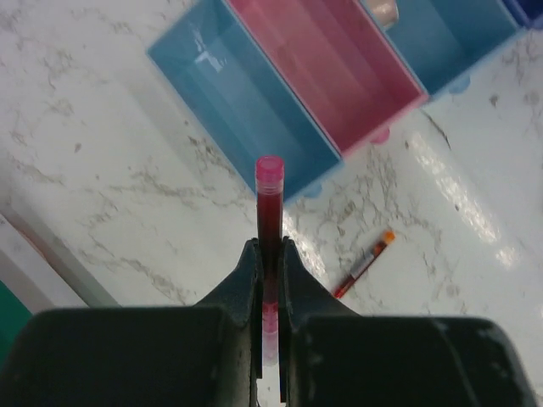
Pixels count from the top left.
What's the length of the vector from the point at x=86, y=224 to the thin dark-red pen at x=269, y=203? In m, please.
0.336 meters.
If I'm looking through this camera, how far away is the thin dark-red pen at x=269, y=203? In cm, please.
11.1 centimeters.
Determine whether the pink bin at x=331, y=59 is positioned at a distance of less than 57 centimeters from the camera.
Yes.
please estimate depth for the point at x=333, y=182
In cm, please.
33.1 centimeters.
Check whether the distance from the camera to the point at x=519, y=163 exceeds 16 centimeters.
Yes.
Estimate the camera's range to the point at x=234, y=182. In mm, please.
343 millimeters.
